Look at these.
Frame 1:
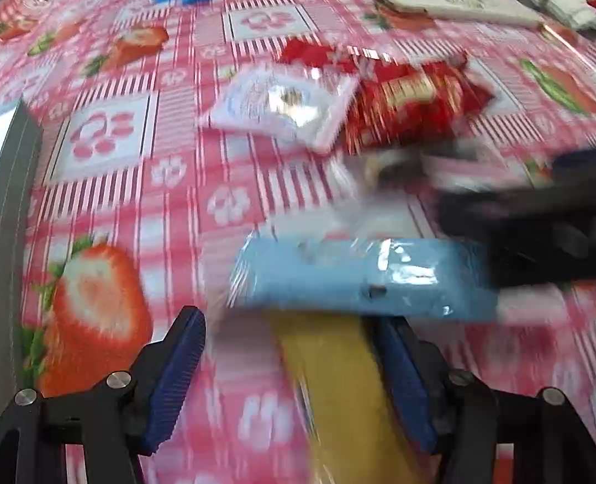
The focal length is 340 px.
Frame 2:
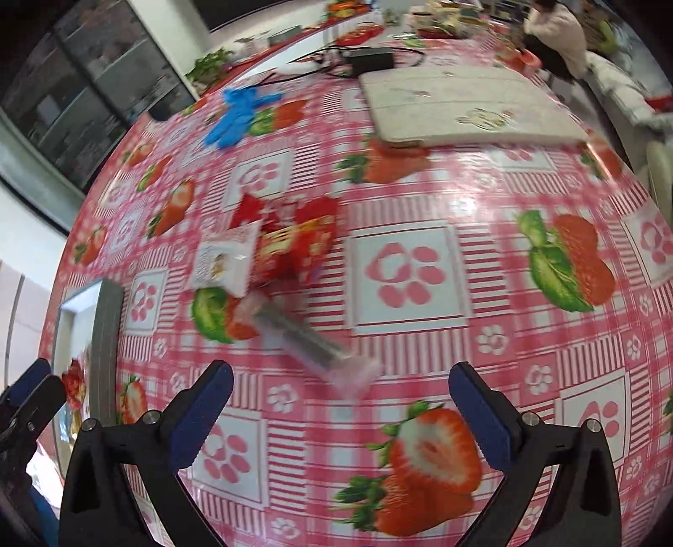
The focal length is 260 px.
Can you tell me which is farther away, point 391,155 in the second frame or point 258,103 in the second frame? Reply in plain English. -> Point 258,103 in the second frame is further.
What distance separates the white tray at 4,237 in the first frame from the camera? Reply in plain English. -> 4.7 in, roughly.
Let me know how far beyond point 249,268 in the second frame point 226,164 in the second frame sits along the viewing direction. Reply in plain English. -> My estimate is 3.7 in.
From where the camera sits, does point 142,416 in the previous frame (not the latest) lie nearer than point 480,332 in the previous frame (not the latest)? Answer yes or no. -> yes
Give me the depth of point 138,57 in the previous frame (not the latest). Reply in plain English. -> 8.8 in or so.
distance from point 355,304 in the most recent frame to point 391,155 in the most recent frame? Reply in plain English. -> Just about 5.3 in.
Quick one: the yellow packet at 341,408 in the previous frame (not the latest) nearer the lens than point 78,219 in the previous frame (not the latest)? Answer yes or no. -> yes
